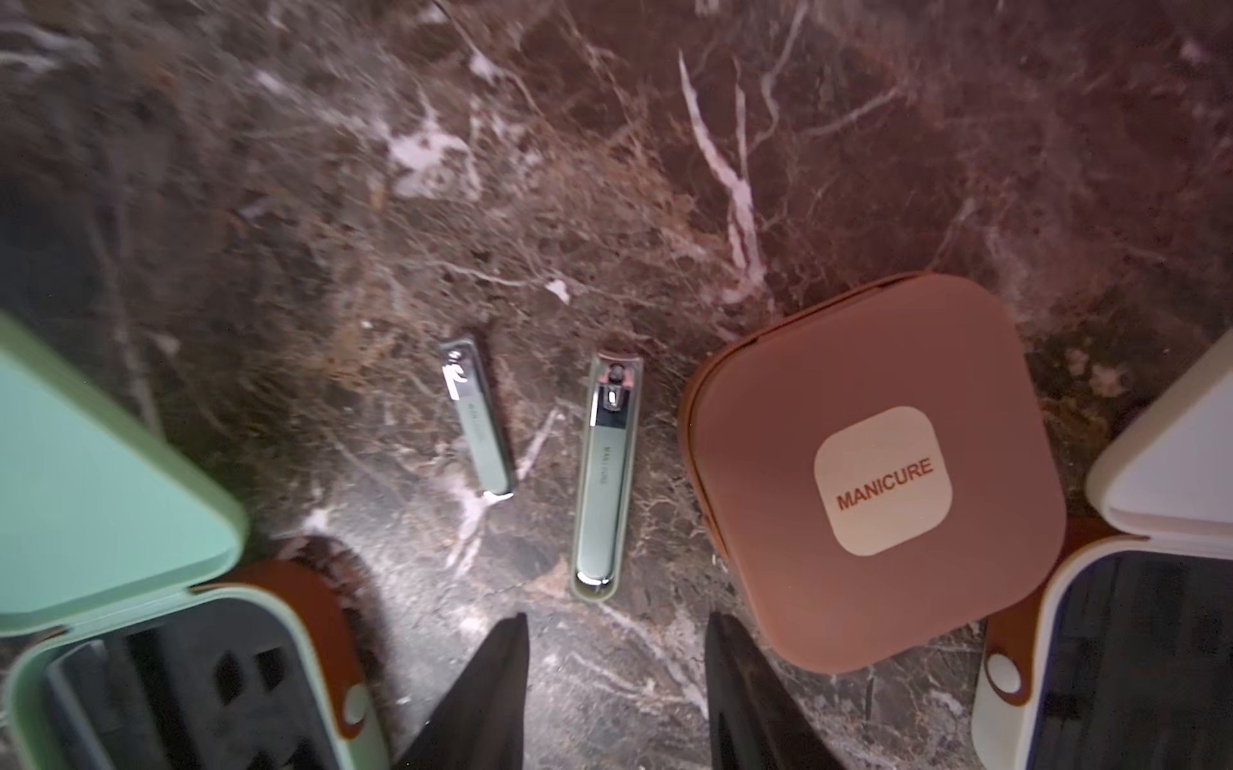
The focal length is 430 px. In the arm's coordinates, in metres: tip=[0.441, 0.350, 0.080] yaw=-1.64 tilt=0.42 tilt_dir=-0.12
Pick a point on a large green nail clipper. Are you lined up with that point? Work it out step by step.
Large green nail clipper: pixel (604, 474)
Spot straight below the gripper: (609, 537)
Offset right in the image: about -0.002 m
Offset up in the image: about 0.023 m
Image right, in the arm's axes = (cos(yaw), sin(yaw)) = (cos(-1.64), sin(-1.64)) = (-0.069, -0.998)
Image up, in the arm's axes = (-sin(yaw), cos(yaw)) = (0.998, -0.069)
Move = offset right * image right + offset up * image up = -0.002 * (-0.069, -0.998) + 0.023 * (0.998, -0.069) = (0.023, 0.000) m
New position = tip + move = (0.441, 0.350) + (0.023, 0.000) = (0.464, 0.350) m
Distance to move = sqrt(0.023^2 + 0.000^2) = 0.023 m
Lined up (within 0.02 m)? 0.023 >= 0.02, so no
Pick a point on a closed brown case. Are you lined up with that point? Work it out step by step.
Closed brown case: pixel (874, 480)
Spot straight below the gripper: (609, 537)
Offset right in the image: about 0.083 m
Offset up in the image: about 0.025 m
Image right, in the arm's axes = (cos(yaw), sin(yaw)) = (cos(-1.64), sin(-1.64)) = (-0.069, -0.998)
Image up, in the arm's axes = (-sin(yaw), cos(yaw)) = (0.998, -0.069)
Move = offset right * image right + offset up * image up = 0.083 * (-0.069, -0.998) + 0.025 * (0.998, -0.069) = (0.019, -0.085) m
New position = tip + move = (0.441, 0.350) + (0.019, -0.085) = (0.460, 0.265) m
Distance to move = sqrt(0.019^2 + (-0.085)^2) = 0.087 m
Lined up (within 0.02 m)? 0.087 >= 0.02, so no
